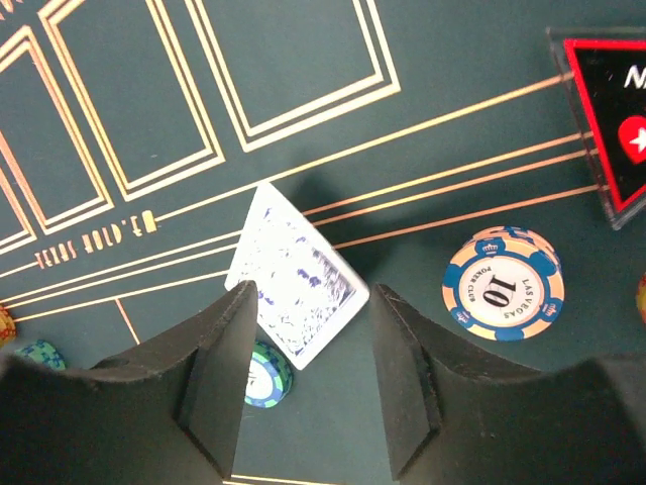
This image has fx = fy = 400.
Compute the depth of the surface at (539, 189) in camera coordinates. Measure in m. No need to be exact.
0.14
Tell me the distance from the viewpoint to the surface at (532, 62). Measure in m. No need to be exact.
0.13
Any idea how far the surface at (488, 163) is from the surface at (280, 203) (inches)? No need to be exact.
3
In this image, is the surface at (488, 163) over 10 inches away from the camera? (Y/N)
N
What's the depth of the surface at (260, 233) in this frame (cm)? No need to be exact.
18
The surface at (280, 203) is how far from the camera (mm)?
166
